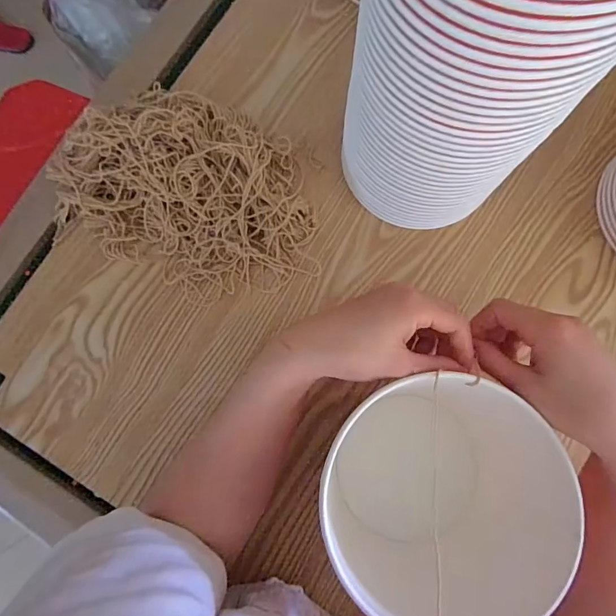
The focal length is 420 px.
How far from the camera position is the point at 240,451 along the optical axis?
30.2cm

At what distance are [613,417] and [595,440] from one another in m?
0.018

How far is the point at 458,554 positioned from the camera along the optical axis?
1.215 feet

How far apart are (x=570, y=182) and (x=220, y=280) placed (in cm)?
38.1

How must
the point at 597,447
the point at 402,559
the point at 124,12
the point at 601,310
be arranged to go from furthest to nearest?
the point at 124,12 → the point at 601,310 → the point at 402,559 → the point at 597,447

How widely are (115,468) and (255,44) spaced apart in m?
0.476

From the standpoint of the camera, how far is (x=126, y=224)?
0.430 metres

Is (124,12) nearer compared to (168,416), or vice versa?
(168,416)

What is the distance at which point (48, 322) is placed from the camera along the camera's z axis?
16.84 inches

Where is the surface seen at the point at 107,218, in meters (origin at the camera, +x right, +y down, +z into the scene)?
(-0.202, -0.090, 0.424)

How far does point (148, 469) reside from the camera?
404mm

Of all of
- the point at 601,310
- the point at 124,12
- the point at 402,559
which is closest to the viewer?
the point at 402,559

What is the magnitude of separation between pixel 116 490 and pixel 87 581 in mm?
195

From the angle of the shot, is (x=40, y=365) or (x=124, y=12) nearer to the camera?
(x=40, y=365)

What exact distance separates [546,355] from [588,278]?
0.211 meters

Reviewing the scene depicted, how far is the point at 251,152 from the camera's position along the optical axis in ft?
1.320

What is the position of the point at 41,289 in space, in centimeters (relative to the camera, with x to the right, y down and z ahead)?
(-27.6, -2.0, 43.4)

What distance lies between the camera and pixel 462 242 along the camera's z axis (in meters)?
0.434

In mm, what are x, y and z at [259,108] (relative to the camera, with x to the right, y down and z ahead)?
(-52, -215, 454)

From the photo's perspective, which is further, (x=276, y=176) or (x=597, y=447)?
(x=276, y=176)

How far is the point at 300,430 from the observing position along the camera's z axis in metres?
0.413

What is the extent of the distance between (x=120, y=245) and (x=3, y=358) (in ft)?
0.534

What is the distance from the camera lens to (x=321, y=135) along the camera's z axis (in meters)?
0.458
